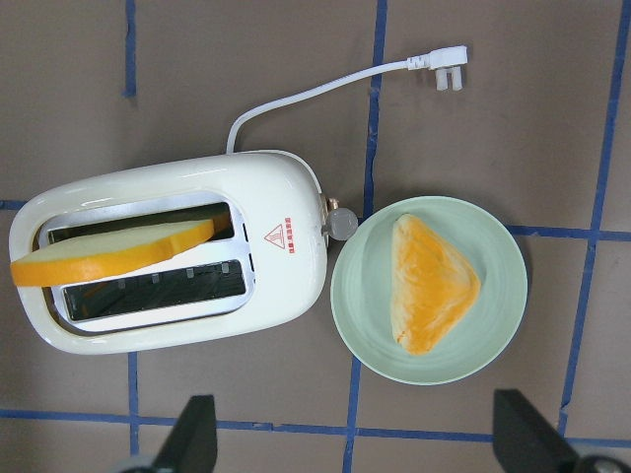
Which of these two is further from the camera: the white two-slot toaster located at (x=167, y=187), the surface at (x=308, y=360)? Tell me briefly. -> The surface at (x=308, y=360) is further away.
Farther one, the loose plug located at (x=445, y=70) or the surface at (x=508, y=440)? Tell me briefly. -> The loose plug located at (x=445, y=70) is the farther one.
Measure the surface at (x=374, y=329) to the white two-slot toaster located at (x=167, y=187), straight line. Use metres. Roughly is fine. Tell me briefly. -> 0.28 metres
